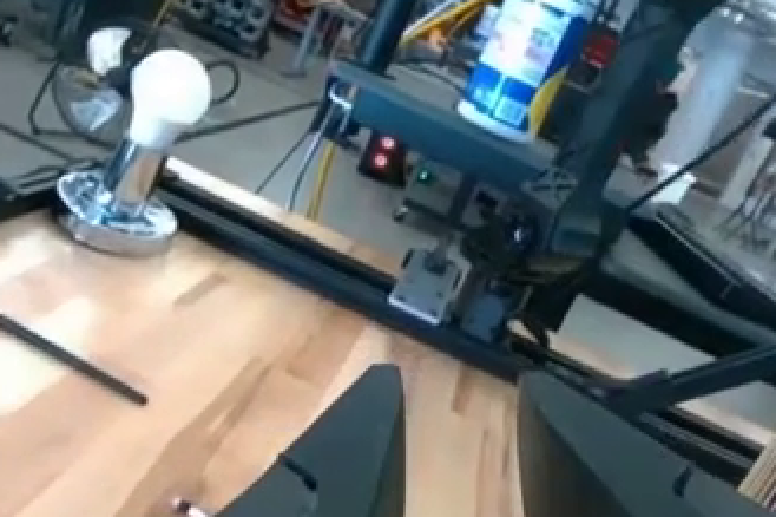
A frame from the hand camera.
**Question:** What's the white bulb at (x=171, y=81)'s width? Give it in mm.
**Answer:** 57 millimetres

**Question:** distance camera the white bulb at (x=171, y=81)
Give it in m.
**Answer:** 0.565 metres

